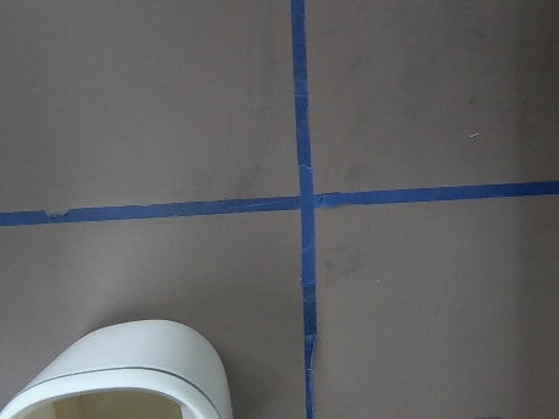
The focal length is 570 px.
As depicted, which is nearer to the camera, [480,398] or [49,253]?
[49,253]

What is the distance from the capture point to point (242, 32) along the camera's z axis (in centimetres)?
40.2

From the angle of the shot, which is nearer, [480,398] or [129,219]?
[129,219]

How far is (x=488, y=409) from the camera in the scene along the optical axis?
0.443 m

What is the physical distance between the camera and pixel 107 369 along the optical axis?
284 millimetres

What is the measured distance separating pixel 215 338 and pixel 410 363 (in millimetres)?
150

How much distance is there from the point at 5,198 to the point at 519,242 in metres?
0.380

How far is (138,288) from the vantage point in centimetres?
41.3

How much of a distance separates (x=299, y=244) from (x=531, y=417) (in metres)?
0.232

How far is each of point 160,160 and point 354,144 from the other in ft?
0.461

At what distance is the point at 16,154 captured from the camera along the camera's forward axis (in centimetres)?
39.6

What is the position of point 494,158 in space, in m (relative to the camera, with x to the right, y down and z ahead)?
(0.159, -0.038, 0.425)

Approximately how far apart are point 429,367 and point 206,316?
0.177 m

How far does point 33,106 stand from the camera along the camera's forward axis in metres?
0.394

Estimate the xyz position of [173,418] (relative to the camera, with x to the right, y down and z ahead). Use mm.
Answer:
(-80, 158, 419)

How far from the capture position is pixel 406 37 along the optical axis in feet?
1.349

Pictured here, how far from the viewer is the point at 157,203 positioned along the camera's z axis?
408mm

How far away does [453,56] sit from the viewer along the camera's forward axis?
1.362ft

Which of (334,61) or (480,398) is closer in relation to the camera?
(334,61)

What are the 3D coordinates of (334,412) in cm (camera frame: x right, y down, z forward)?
(4.2, 15.7, 43.3)
